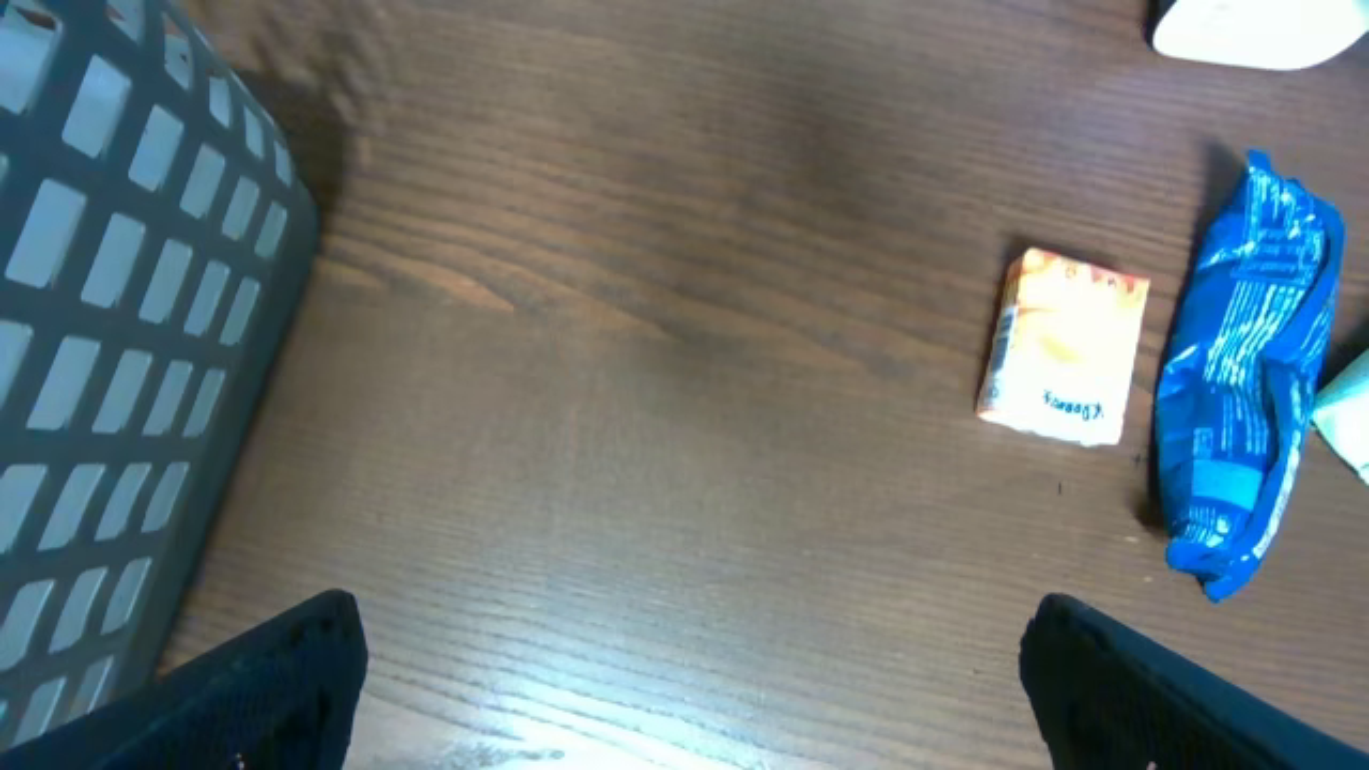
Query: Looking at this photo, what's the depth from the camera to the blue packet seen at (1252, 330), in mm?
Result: 300 millimeters
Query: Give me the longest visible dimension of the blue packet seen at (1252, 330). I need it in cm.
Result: 17.3 centimeters
